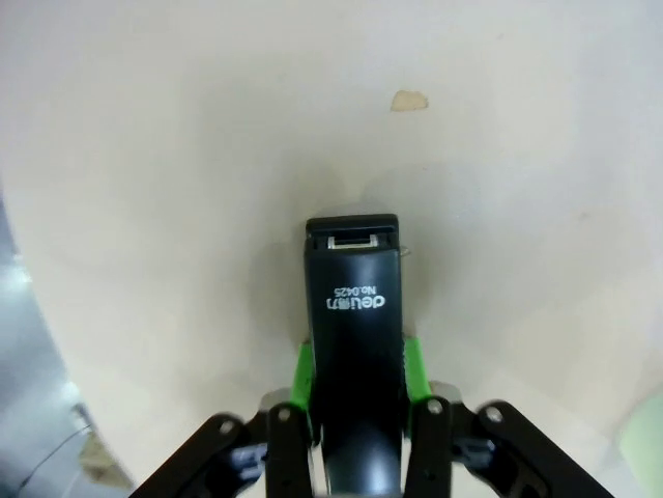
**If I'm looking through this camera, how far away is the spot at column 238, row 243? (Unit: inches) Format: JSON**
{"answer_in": 5.5}

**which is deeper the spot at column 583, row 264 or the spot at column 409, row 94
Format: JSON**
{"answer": "spot at column 583, row 264"}

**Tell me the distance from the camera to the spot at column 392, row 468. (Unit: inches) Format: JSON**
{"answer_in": 4.6}

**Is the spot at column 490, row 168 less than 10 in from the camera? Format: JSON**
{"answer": true}

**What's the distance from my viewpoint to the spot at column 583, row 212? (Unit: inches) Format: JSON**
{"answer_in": 5.1}

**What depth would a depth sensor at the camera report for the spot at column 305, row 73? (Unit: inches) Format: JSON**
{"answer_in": 4.6}

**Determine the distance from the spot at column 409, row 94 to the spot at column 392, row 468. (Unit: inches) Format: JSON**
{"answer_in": 5.1}

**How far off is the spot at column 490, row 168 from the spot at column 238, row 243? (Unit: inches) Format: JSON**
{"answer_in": 3.8}

